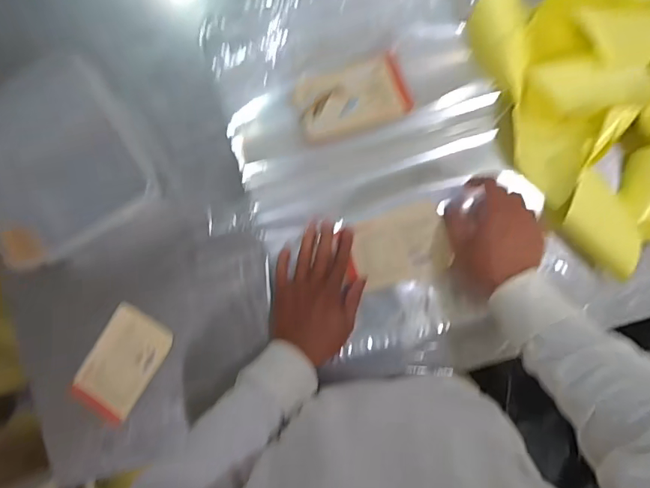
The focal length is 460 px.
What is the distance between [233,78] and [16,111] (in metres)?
0.28

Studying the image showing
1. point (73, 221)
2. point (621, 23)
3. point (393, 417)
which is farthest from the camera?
point (73, 221)

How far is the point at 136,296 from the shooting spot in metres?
0.59

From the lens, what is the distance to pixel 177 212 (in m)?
0.60

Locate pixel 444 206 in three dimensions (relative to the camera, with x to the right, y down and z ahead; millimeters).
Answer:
(145, -46, 578)

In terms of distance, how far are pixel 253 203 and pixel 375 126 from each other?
0.17m

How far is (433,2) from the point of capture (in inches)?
23.04

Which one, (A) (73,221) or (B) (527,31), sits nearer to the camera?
(B) (527,31)

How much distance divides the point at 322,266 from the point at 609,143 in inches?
13.79

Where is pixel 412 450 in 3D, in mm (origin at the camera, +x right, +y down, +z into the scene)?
(66, 157, 355)

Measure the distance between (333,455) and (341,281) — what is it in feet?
0.77

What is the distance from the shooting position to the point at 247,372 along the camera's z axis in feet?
1.61

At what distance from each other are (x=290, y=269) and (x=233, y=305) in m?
0.09

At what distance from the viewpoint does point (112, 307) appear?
0.59m

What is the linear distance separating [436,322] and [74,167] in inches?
20.94

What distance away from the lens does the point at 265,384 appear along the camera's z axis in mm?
482

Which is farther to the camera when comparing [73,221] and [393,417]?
[73,221]

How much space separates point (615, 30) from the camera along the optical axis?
532 mm

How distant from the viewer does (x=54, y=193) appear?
600 mm

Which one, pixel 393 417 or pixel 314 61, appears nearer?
pixel 393 417

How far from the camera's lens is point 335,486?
315 mm

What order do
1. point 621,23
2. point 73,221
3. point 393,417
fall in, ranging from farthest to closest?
1. point 73,221
2. point 621,23
3. point 393,417

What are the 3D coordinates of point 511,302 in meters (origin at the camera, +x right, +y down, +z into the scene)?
(0.188, 0.060, 0.483)
